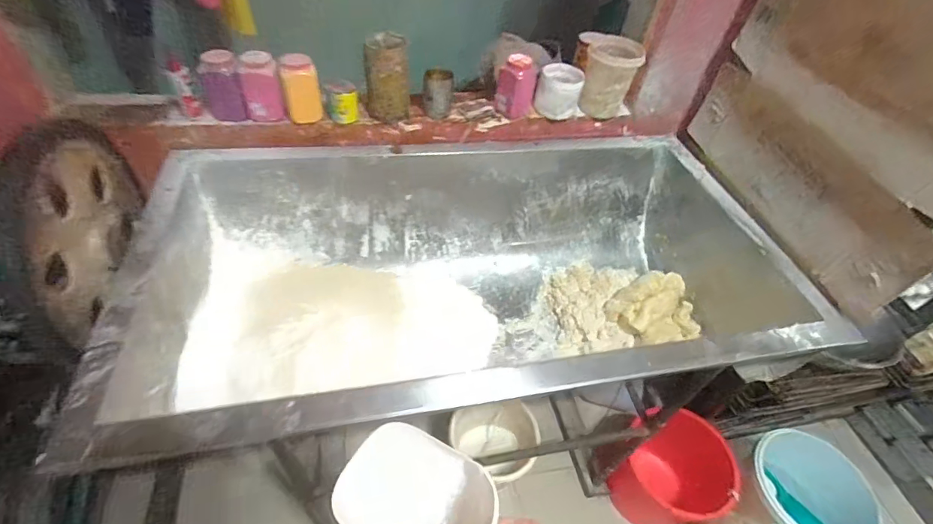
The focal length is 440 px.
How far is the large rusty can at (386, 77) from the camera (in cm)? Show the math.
Endpoints: (384, 31), (390, 123)
Actual size ≈ 22.2 cm
Apparent size = √((390 - 384)² + (123 - 31)²) = 92 px
Depth = focal length · actual size / apparent size = 440 · 22.2 / 92 = 106.2 cm
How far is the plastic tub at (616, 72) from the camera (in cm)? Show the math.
Endpoints: (619, 36), (605, 119)
Actual size ≈ 22.9 cm
Apparent size = √((619 - 605)² + (119 - 36)²) = 84 px
Depth = focal length · actual size / apparent size = 440 · 22.9 / 84 = 120.0 cm
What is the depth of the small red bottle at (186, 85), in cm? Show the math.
Endpoints: (172, 58), (196, 118)
Actual size ≈ 14.0 cm
Apparent size = √((196 - 172)² + (118 - 58)²) = 65 px
Depth = focal length · actual size / apparent size = 440 · 14.0 / 65 = 94.8 cm
